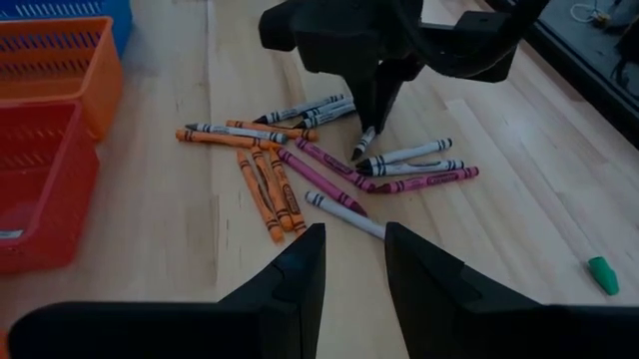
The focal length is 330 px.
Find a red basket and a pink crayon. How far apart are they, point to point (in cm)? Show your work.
Red basket: pixel (32, 163), depth ≈ 25.8 cm
Pink crayon: pixel (335, 193), depth ≈ 25.3 cm
Gap across the image ≈ 24.4 cm
Depth gap = 25.8 − 25.3 = 0.5 cm
Total distance = √(gap across the image² + depth gap²) = √(24.4² + 0.5²) = 24.4 cm
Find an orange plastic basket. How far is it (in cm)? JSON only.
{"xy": [61, 66], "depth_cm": 31.4}
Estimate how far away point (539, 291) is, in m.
0.219
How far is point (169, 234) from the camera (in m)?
0.233
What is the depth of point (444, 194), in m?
0.263
